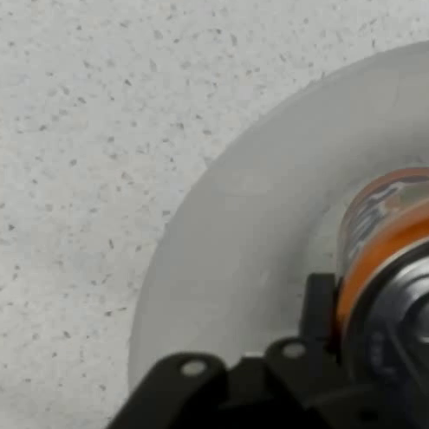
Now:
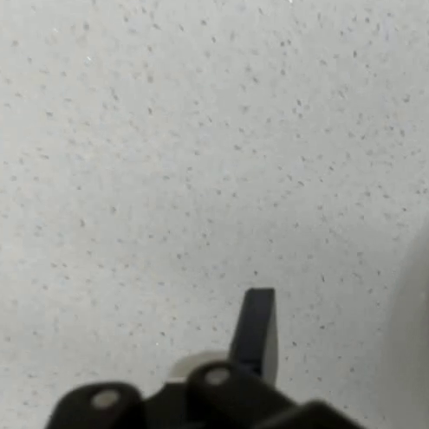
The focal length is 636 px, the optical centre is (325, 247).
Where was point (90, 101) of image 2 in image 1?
out of view
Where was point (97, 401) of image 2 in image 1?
on the gripper
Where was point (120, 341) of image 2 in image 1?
out of view
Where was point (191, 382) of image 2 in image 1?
on the gripper
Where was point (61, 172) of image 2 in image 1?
out of view
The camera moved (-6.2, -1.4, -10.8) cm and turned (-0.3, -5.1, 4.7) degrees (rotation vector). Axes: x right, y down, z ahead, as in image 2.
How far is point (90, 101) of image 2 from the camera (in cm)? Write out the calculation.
Match in image 1: out of view, so can't triangulate
Depth ≈ 34.8 cm
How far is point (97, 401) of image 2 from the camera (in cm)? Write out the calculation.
Match in image 1: it moves with the camera, so can't triangulate
Depth ≈ 10.6 cm
